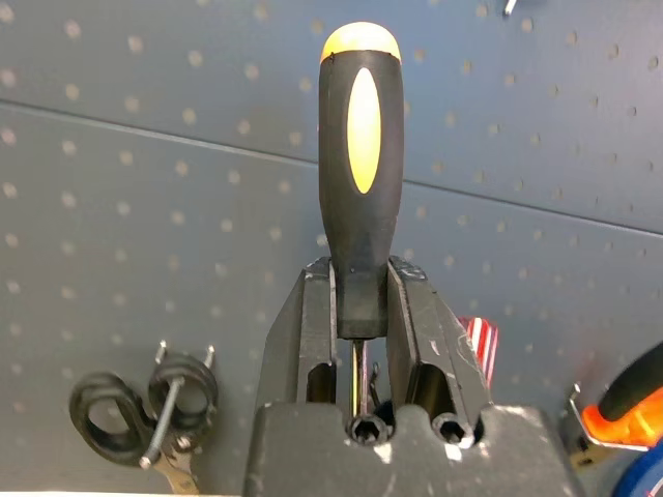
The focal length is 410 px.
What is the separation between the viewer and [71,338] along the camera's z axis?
0.675 ft

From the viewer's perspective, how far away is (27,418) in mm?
218

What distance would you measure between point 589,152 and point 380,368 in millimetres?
168

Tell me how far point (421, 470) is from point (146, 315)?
184 mm

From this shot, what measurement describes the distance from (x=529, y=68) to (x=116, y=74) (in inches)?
7.83

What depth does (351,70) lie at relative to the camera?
4.19 inches

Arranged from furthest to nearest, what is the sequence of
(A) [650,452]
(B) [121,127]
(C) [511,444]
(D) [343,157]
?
(A) [650,452] → (B) [121,127] → (D) [343,157] → (C) [511,444]

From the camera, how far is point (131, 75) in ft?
0.602

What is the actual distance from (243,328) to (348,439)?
16.5cm

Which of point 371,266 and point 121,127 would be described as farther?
point 121,127

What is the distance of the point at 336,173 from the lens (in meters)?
0.110

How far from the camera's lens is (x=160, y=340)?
213mm

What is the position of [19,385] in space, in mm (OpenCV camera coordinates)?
(-160, 71, 211)

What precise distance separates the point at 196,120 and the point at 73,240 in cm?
8.0

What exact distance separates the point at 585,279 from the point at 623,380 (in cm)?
6.1

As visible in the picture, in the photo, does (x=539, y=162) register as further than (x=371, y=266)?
Yes

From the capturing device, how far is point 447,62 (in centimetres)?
19.9

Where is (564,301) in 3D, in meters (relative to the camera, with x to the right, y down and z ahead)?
(0.143, 0.032, 0.247)

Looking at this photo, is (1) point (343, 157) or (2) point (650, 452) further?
(2) point (650, 452)

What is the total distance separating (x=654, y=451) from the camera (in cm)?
30.6

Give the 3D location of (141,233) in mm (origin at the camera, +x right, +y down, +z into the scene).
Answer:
(-88, -7, 192)

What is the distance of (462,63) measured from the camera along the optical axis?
7.85 inches

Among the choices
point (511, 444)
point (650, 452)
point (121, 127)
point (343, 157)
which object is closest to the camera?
point (511, 444)
